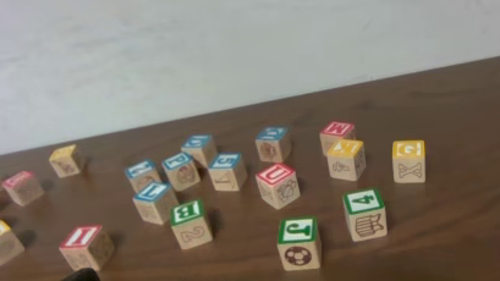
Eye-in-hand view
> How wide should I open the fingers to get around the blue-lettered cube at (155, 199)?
1.6 inches
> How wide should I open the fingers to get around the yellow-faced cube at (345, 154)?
1.5 inches
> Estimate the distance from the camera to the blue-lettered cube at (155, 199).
15.5 inches
